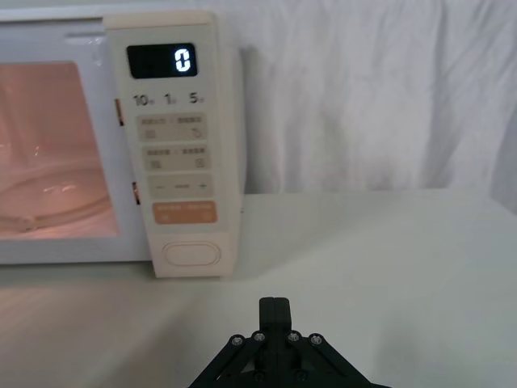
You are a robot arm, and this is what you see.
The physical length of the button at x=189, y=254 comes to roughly 5.5 centimeters.
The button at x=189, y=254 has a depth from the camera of 31.0 centimeters.
